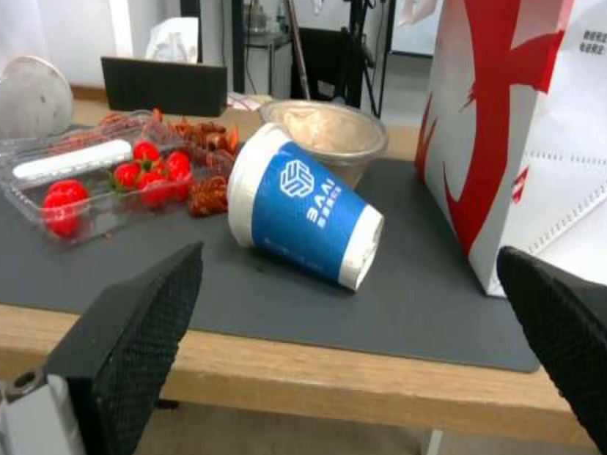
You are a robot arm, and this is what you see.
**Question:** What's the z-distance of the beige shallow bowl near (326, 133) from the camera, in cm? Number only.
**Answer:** 51.6

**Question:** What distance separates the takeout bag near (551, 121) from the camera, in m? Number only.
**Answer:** 0.230

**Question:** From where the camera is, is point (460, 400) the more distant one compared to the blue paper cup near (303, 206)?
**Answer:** no

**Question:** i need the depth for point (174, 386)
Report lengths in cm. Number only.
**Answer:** 22.8

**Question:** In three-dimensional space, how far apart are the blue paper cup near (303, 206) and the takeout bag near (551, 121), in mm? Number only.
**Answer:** 179

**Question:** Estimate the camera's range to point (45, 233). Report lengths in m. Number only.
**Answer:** 0.330

